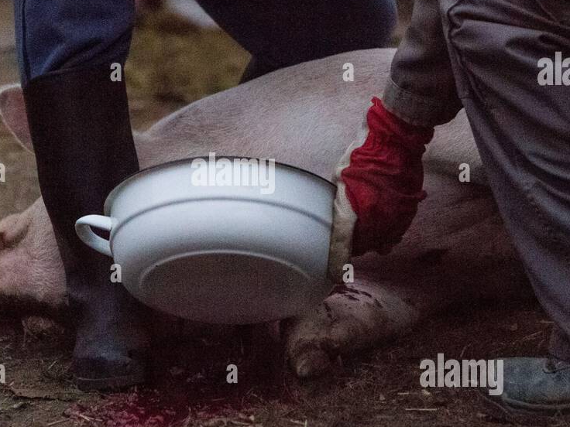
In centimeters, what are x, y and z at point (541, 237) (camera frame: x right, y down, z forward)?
(42, 4, 221)

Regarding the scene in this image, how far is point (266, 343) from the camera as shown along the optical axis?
2.79 m

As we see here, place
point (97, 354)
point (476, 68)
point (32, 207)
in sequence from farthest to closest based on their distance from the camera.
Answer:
point (32, 207), point (97, 354), point (476, 68)

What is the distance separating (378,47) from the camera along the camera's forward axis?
331 cm

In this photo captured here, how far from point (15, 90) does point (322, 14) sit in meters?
0.75

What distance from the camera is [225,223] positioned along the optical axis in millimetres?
2158

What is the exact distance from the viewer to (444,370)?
2.59 m

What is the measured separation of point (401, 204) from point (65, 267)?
737 millimetres

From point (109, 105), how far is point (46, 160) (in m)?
0.17

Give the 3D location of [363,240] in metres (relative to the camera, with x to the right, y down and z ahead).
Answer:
(0.14, 0.05, 2.34)

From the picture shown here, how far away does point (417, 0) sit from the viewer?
2.39m

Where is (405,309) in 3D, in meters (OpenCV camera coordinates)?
(0.25, 0.20, 2.82)

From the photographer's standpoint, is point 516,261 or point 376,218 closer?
point 376,218

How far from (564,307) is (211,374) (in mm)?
774

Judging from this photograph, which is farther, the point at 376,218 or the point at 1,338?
the point at 1,338

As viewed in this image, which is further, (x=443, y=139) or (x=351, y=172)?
(x=443, y=139)

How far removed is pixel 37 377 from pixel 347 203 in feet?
2.65

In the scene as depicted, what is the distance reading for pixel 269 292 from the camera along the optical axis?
7.55ft

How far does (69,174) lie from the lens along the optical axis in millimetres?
2581

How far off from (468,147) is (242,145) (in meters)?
0.50

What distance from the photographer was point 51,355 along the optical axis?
288cm

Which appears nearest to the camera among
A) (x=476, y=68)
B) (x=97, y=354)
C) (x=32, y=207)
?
(x=476, y=68)

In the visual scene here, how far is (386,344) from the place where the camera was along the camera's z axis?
9.14ft
